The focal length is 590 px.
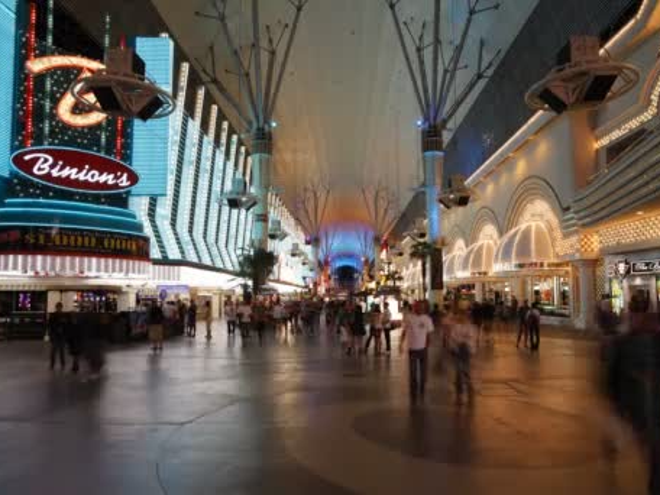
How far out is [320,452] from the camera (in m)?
6.35

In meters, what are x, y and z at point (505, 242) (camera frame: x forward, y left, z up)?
(32.16, -9.55, 0.27)

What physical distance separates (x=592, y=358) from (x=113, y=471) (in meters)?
12.9

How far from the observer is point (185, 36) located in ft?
123

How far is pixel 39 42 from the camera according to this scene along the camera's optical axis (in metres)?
23.7

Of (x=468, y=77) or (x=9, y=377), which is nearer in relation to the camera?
(x=9, y=377)

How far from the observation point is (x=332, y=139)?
62.5 meters

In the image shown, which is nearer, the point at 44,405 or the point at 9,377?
the point at 44,405

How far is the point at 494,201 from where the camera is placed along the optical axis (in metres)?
42.1

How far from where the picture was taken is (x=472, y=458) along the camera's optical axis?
6051 mm

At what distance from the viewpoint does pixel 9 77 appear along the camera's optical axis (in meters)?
22.5

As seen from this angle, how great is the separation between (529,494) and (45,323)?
71.5 ft

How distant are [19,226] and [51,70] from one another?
7.14 m

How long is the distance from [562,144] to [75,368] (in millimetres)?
23235

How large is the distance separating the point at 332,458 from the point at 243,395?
4139mm

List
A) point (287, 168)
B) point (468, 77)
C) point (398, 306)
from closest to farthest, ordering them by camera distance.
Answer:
point (398, 306) → point (468, 77) → point (287, 168)

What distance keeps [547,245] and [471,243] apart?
19.9m

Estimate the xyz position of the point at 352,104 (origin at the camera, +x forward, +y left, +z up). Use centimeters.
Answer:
(5171, -196, 1243)

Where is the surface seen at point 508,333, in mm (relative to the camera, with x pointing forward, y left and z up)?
(26074, -7867, -3791)

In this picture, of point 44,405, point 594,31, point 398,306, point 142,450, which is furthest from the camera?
point 398,306

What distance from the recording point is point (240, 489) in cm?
512

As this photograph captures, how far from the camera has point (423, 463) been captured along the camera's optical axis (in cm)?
587

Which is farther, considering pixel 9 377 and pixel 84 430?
pixel 9 377
